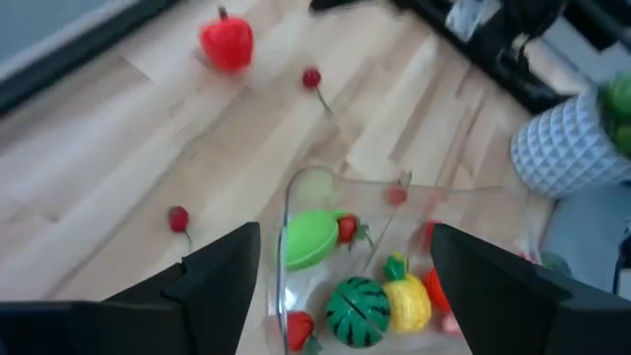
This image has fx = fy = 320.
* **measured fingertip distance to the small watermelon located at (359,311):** 19.3 centimeters
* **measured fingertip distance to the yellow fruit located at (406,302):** 24.0 centimeters
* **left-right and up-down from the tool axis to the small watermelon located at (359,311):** right 2.5 centimeters and down 14.5 centimeters
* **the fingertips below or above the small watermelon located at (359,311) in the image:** above
